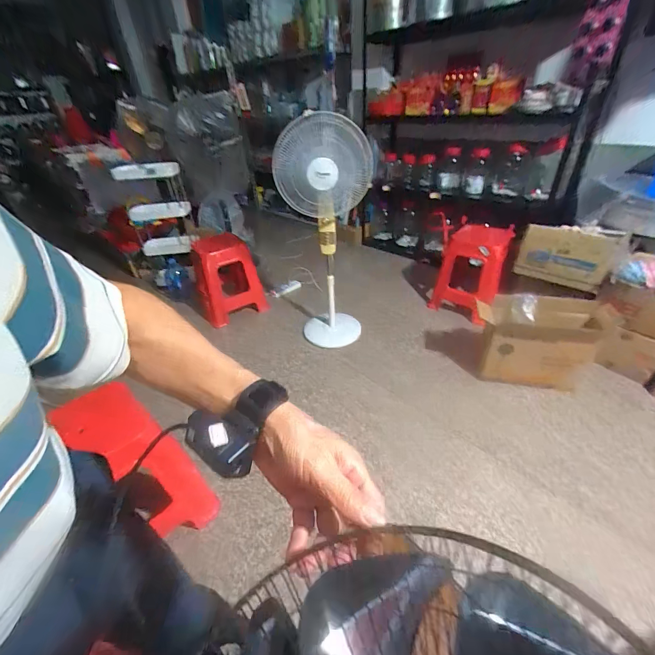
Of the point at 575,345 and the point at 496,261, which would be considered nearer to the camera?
the point at 575,345

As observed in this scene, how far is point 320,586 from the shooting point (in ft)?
0.748

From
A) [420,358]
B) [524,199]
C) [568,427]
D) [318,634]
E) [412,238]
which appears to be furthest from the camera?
[412,238]

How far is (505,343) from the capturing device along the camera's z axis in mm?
1426

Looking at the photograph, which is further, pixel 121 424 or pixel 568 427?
pixel 568 427

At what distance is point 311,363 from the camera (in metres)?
1.715

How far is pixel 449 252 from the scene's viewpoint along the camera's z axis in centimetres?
191.0

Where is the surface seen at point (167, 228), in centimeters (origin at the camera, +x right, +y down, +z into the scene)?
(-125.2, -77.5, 249.7)

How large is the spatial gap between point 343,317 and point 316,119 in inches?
44.33

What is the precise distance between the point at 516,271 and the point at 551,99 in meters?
0.882

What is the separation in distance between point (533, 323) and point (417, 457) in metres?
0.743

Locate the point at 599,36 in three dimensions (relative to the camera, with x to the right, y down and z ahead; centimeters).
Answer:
(115.1, -123.1, 135.1)

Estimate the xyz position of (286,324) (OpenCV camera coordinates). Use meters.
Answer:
(-0.270, -0.022, 2.090)

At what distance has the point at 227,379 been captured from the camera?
12.23 inches

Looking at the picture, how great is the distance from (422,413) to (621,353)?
0.938 metres

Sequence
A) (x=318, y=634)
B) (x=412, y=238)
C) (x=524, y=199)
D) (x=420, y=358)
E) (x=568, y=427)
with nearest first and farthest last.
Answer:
(x=318, y=634)
(x=568, y=427)
(x=420, y=358)
(x=524, y=199)
(x=412, y=238)

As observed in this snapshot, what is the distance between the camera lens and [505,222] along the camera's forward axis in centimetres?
219.0

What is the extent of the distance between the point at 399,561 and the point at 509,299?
1416 mm

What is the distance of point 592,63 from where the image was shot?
1.440 m

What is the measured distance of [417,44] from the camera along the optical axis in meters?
1.688

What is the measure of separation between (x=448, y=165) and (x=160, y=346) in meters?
2.373

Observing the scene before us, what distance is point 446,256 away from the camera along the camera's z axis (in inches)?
75.63

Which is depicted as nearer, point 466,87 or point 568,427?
point 568,427
